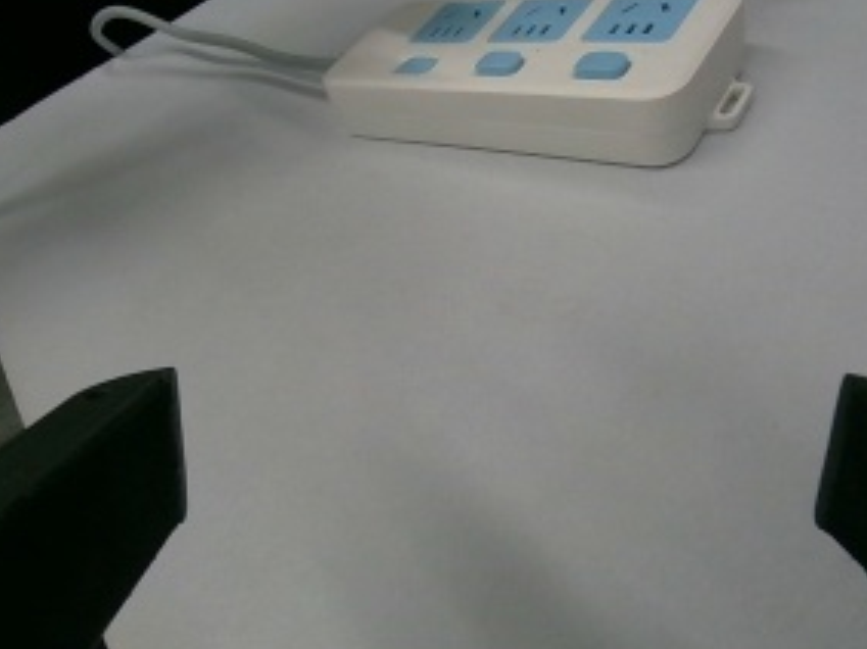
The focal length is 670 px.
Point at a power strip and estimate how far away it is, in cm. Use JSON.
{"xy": [577, 75], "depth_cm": 22.8}
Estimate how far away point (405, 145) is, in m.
0.294
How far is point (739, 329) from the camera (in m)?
0.179
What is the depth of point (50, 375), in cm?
27.6
